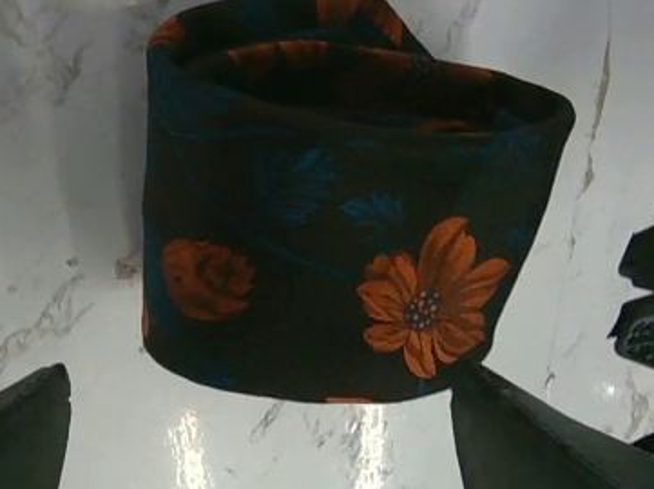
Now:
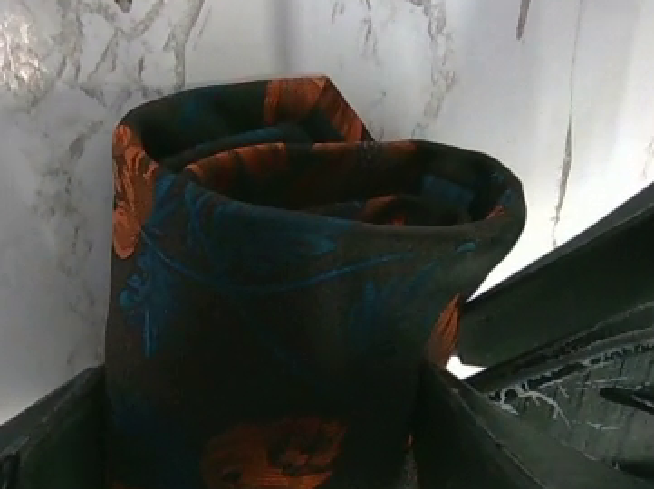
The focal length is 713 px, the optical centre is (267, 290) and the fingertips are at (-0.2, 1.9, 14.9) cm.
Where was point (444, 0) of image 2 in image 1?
out of view
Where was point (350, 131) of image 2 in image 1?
[392, 30]
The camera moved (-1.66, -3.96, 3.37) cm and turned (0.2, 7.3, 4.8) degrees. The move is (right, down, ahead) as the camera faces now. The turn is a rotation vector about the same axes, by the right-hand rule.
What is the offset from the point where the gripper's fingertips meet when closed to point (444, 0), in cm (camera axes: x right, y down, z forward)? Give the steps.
In image 1: out of view, so can't triangulate
Depth by eye ≈ 17.1 cm
Right of the camera = (x − centre x) × depth / focal length = (444 − 267) × 17.1 / 713 = 4.2 cm
Down from the camera = (y − centre y) × depth / focal length = (0 − 290) × 17.1 / 713 = -7.0 cm
From the fingertips = (right, down, depth) − fingertips = (4.2, -7.0, 17.1) − (-0.2, 1.9, 14.9) = (4.4, -8.9, 2.2) cm
Would closing now pinch that exact spot? no
